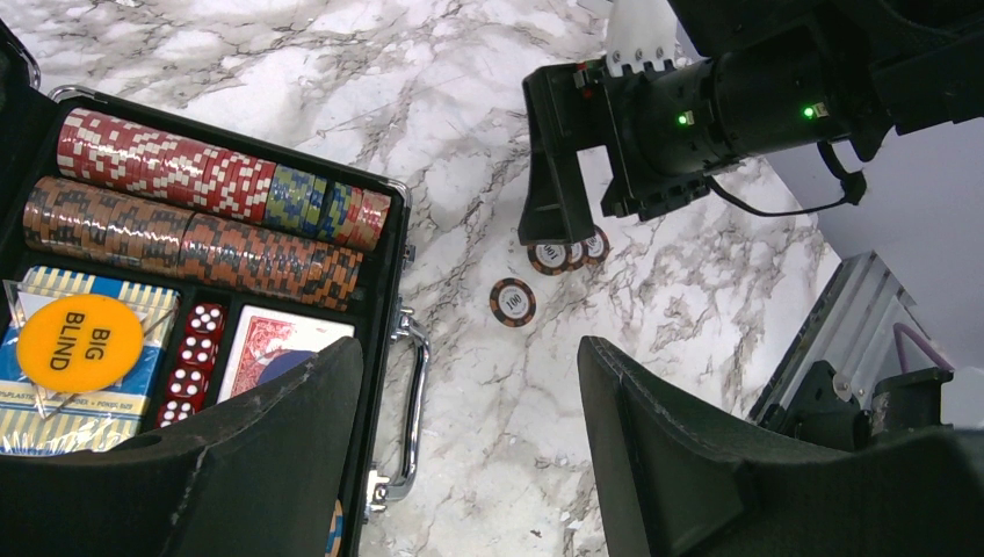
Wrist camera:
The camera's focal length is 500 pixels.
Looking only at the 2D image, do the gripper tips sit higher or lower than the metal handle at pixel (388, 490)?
higher

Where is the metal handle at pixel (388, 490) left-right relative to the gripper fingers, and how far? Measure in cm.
5.7 cm left

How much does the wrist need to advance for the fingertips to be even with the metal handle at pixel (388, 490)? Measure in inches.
0.7 in

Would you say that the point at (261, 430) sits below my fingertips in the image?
yes

